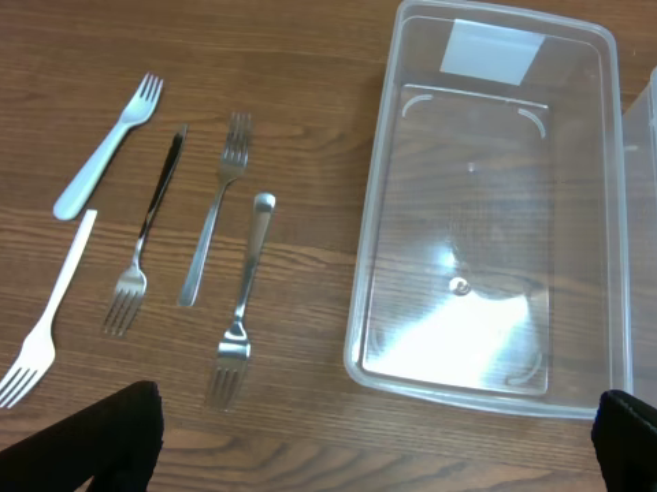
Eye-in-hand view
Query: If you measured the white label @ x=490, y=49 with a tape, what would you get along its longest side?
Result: around 80 mm
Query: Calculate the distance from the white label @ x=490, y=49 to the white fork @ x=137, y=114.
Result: around 337 mm
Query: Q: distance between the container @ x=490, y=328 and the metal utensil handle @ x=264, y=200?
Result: around 232 mm
